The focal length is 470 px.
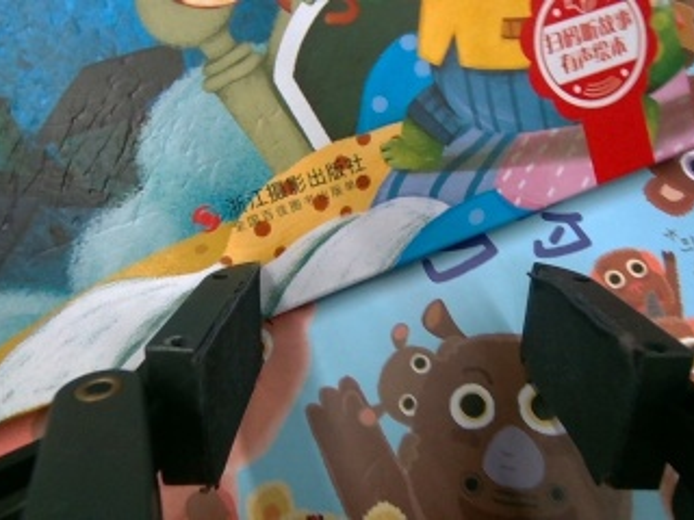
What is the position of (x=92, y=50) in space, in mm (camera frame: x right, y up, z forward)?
(-57, 47, 105)

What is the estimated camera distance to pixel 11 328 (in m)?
0.095

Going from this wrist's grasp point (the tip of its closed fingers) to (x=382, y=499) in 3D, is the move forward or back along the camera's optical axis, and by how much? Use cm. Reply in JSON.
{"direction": "back", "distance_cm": 1.9}

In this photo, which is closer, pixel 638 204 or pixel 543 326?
pixel 543 326

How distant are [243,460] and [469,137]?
9.0 centimetres

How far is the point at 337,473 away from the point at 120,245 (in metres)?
0.065

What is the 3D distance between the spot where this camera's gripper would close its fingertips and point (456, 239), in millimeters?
23

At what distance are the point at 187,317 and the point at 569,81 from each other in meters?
0.106

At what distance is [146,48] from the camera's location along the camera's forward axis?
0.343 ft

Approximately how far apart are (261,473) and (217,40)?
99 millimetres

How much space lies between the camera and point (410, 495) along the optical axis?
9.4 cm

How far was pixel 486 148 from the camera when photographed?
0.116 metres

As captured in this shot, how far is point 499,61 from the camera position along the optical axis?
0.115 m

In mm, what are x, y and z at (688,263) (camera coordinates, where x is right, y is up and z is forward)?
(84, -1, 115)

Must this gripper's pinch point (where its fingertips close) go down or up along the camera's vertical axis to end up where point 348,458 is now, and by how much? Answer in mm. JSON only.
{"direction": "down", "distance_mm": 32}

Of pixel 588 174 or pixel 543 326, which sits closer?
pixel 543 326

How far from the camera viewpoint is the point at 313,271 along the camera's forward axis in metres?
0.103

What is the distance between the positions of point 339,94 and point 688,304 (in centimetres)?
9.7

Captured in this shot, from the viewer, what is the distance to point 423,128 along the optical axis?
0.378 ft

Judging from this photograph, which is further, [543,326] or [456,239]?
[456,239]

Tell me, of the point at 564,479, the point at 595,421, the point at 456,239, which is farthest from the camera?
the point at 456,239

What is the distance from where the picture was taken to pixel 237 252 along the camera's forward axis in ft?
0.330

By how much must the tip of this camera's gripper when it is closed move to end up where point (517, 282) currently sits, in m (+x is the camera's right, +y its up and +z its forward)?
(0.032, 0.003, 0.001)

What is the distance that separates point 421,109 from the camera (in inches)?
4.52

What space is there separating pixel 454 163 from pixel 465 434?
0.207 feet

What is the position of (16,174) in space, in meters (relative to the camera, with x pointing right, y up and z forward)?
(-0.068, 0.018, 0.096)

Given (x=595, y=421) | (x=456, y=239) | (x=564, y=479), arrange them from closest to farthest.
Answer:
(x=595, y=421)
(x=564, y=479)
(x=456, y=239)
